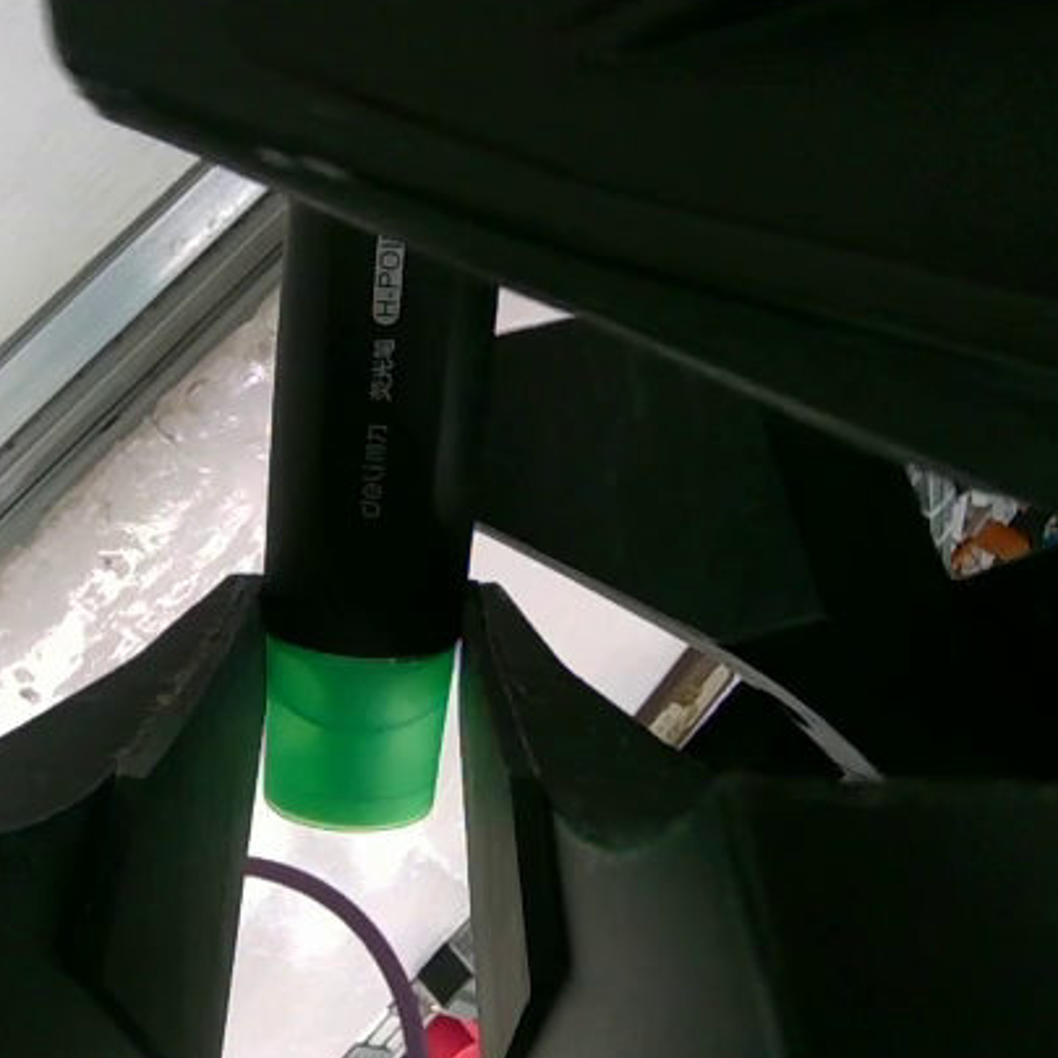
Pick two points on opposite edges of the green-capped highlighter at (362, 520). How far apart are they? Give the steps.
Actual size ≈ 2.6 cm
Edge pixels: (271, 512), (471, 531)
Size in pixels = √((471 - 271)² + (531 - 512)²) = 201 px
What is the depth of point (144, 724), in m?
0.090
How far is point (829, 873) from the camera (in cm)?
3.2
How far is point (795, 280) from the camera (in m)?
0.051
